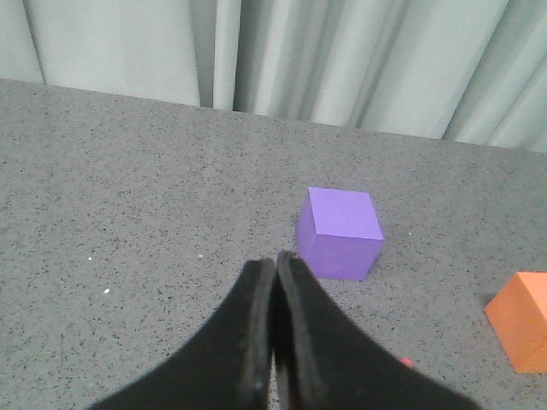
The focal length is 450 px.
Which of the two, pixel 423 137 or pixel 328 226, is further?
pixel 423 137

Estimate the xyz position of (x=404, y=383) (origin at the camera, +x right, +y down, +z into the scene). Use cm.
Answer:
(1.9, 2.5, 6.6)

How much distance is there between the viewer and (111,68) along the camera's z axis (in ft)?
1.87

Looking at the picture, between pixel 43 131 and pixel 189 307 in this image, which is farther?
pixel 43 131

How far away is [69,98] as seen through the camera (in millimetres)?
562

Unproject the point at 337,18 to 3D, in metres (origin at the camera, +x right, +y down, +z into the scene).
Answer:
(0.080, -0.232, 0.553)

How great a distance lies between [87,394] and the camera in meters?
0.32

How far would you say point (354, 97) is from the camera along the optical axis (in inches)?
24.45

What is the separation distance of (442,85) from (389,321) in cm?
34.7

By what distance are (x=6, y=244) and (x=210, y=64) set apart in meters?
0.33

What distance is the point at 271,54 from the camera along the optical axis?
0.57 m

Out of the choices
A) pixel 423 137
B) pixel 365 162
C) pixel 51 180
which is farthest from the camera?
pixel 423 137

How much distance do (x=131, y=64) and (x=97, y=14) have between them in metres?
0.07

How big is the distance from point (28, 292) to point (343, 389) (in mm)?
368

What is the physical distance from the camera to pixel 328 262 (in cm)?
41.1

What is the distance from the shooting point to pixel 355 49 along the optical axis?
56.2 centimetres

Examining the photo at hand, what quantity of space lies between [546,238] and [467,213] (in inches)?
3.62

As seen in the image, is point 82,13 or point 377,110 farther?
point 377,110

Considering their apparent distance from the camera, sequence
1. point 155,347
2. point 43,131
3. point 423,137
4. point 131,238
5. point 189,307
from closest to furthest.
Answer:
point 155,347 < point 189,307 < point 131,238 < point 43,131 < point 423,137

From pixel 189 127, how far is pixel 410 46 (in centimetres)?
30.3

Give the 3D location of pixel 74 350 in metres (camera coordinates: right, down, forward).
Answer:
(-0.147, 0.107, 0.340)

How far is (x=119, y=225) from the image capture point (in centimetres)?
43.1

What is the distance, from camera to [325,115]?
2.074 feet
